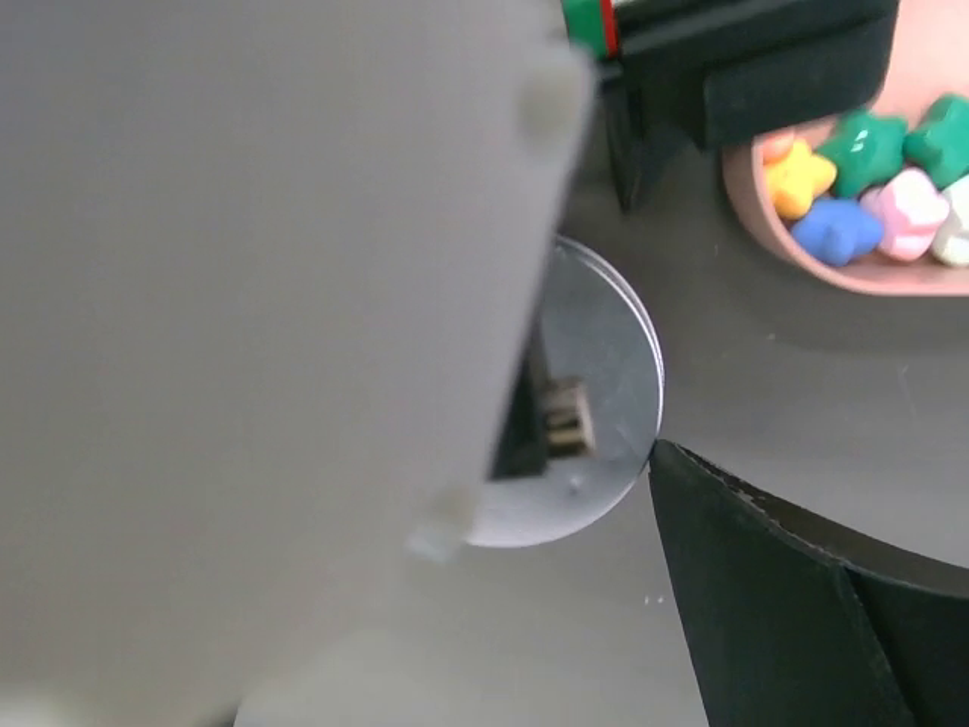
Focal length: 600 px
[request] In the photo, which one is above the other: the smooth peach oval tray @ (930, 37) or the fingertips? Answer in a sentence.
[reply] The smooth peach oval tray @ (930, 37) appears above the fingertips in the photo.
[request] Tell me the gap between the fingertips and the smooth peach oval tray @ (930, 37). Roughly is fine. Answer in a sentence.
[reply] The gap is 17cm.
